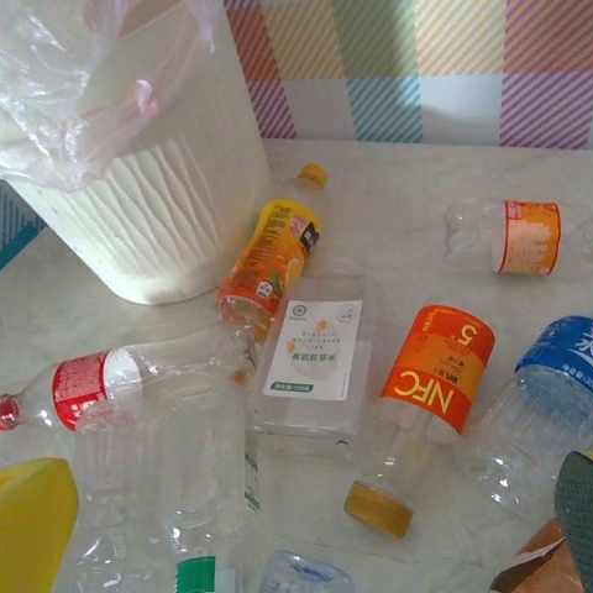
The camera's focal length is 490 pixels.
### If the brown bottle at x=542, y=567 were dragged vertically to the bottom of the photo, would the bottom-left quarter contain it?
No.

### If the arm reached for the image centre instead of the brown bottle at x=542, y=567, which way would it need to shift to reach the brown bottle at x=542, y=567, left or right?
Right.

